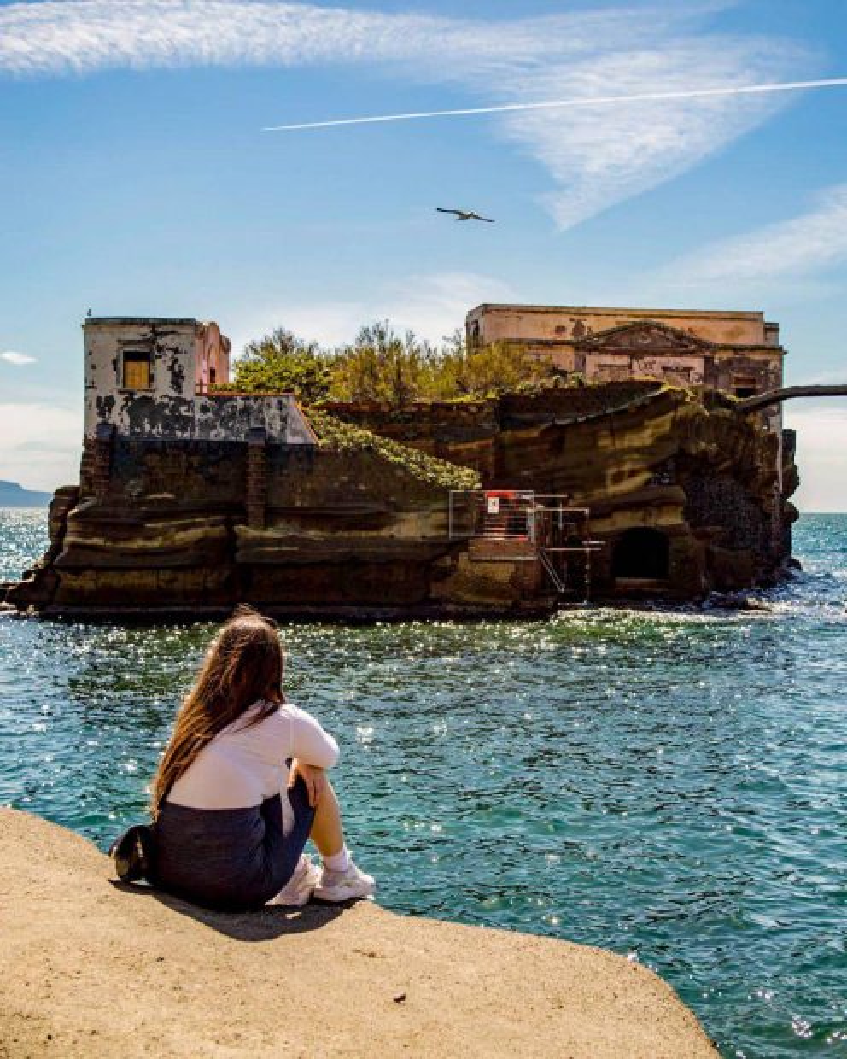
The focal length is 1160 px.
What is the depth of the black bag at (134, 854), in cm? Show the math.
Opposite edges: (131, 825), (131, 884)
Physical size ≈ 37.0 cm
Size in the image = 884 − 825 = 59 px
Depth = focal length × physical size ÷ size in the image = 1160 × 37.0 ÷ 59 = 727.5 cm
